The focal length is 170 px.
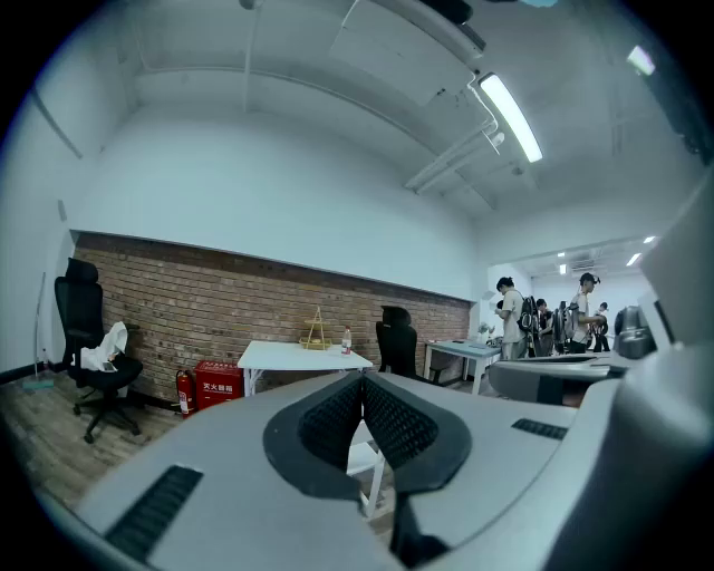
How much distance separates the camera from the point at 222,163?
105.0cm

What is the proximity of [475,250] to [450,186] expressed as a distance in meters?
1.283

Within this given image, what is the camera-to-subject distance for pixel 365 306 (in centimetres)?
175.6

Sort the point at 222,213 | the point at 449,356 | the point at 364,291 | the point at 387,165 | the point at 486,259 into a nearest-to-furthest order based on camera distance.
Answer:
the point at 222,213
the point at 364,291
the point at 387,165
the point at 449,356
the point at 486,259

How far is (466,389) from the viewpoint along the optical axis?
2.117 m

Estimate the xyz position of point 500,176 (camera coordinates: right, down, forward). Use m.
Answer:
(2.165, -1.726, 1.864)

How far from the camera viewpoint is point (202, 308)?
107.0cm

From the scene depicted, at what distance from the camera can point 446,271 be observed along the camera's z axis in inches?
89.15

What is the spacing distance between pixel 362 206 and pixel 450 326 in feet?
7.006

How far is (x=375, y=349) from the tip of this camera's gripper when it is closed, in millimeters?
1771

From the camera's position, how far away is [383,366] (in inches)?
58.76

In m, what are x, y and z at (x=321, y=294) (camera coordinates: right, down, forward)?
(-0.352, 0.061, 1.552)

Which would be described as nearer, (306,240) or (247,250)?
(247,250)

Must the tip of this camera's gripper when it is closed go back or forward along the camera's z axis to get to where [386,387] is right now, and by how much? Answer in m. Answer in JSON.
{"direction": "back", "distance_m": 0.021}

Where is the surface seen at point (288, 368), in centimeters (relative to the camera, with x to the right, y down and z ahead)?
(-37.9, 42.8, 81.3)

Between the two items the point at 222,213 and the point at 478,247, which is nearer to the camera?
the point at 222,213

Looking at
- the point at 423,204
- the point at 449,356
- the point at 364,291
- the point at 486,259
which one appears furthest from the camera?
the point at 486,259

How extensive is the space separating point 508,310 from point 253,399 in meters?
2.438

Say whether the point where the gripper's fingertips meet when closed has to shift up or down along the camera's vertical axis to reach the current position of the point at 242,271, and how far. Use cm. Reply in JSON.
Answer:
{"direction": "up", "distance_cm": 19.6}

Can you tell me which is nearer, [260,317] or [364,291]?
[260,317]

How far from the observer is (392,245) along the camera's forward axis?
5.986 ft

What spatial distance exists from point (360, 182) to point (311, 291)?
51.55 inches

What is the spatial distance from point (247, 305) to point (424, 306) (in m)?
2.019

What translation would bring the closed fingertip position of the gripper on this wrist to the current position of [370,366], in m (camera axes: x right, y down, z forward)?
(0.066, 0.456, 0.935)

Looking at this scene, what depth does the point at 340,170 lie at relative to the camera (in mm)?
1594

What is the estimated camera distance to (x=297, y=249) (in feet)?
4.440

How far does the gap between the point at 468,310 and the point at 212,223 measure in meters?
3.621
